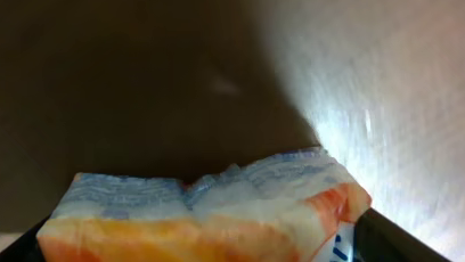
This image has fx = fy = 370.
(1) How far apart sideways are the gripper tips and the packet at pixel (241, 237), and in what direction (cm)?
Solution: 0.8 centimetres right
